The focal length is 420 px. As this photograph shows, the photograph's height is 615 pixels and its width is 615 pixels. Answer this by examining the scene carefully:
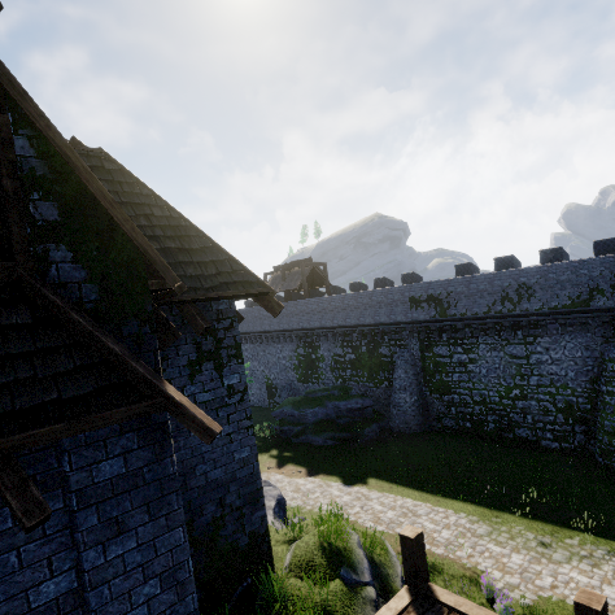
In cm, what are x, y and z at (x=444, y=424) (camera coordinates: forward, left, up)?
(2774, -949, -815)

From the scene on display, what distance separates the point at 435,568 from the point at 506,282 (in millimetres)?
15692

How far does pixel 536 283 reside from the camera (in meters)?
21.8

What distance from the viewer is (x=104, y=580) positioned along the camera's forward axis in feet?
12.8

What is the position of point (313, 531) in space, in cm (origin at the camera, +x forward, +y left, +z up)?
(955, -16, -525)

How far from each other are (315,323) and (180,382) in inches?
1126

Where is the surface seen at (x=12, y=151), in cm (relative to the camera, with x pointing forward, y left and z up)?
(380, 251, 133)

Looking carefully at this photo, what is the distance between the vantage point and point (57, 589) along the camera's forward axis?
373 cm

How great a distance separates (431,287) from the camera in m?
26.9

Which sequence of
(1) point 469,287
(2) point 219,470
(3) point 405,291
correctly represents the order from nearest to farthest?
1. (2) point 219,470
2. (1) point 469,287
3. (3) point 405,291

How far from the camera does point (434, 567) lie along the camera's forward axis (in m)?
13.7

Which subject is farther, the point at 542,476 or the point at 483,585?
the point at 542,476

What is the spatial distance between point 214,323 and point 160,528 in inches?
173

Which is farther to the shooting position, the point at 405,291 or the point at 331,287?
the point at 331,287

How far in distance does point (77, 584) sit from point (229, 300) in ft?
17.5

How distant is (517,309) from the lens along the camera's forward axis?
896 inches

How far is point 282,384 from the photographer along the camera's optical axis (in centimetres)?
4178

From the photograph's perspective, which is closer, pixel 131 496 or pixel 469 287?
pixel 131 496

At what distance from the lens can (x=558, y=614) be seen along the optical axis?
430 inches

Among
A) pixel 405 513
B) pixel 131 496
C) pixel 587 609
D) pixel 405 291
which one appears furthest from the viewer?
pixel 405 291

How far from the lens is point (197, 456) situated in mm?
7750

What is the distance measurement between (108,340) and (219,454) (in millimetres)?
5019

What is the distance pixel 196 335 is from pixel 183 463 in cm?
233
